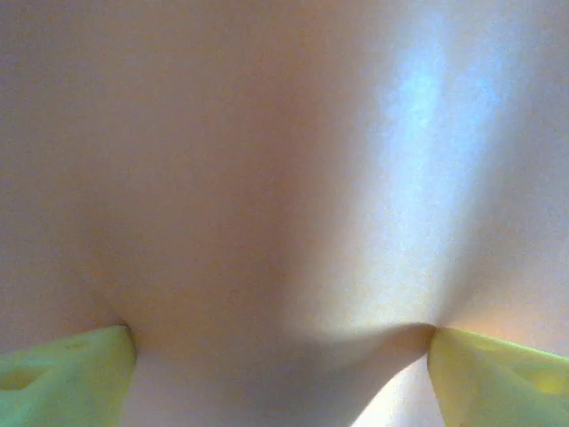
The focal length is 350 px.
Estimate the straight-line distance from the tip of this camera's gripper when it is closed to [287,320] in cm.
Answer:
1.0

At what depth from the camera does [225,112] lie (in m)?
0.063

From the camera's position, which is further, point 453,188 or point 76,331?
point 76,331

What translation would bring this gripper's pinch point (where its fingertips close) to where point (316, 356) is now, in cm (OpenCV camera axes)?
(1.0, 0.4, 0.1)

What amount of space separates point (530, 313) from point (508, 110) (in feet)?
0.179

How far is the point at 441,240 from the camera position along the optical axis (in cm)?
7.7

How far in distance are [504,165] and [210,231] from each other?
0.061 m

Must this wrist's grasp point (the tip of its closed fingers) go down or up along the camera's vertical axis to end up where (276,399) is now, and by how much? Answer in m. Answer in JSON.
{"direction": "down", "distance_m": 0.021}

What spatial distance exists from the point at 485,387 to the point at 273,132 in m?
0.065

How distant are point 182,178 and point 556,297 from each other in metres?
0.092

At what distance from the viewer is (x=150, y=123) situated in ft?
0.210

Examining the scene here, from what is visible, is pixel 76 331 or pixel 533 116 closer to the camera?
pixel 533 116

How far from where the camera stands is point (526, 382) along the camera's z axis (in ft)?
0.213

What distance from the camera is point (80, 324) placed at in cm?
8.9

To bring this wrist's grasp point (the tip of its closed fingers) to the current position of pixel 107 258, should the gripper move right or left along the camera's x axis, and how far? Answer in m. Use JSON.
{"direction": "left", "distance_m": 0.040}

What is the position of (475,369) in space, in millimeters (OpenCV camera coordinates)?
(41, 32, 73)

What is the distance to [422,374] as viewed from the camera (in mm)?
99

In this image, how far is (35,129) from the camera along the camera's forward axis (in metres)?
0.065

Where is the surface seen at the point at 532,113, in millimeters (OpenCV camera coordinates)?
(46, -19, 63)

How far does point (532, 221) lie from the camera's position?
7.4 centimetres

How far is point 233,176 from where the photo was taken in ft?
0.227

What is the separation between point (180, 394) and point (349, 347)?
0.053 metres

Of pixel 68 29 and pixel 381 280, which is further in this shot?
pixel 381 280

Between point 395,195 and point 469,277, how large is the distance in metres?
0.030

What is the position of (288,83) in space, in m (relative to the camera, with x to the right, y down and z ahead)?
(0.002, -0.023, 0.060)
